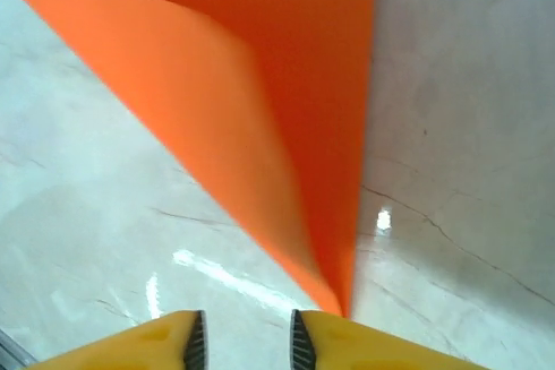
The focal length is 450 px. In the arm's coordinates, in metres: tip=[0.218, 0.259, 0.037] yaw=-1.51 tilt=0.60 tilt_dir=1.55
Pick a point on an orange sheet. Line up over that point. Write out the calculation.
Orange sheet: at (242, 67)
Where the gripper would land: (318, 255)
Error right in the image ≈ -0.022 m
Error up in the image ≈ 0.047 m
Image right, in the arm's axes = (cos(yaw), sin(yaw)) = (cos(-1.51), sin(-1.51)) = (0.061, -0.998)
Image up, in the arm's axes = (-sin(yaw), cos(yaw)) = (0.998, 0.061)
Move = error right * image right + error up * image up = -0.022 * (0.061, -0.998) + 0.047 * (0.998, 0.061) = (0.046, 0.025) m
New position = tip + move = (0.218, 0.259) + (0.046, 0.025) = (0.264, 0.284) m
Length of the move = sqrt(0.046^2 + 0.025^2) = 0.052 m
Already lined up (within 0.02 m)? 0.052 >= 0.02, so no
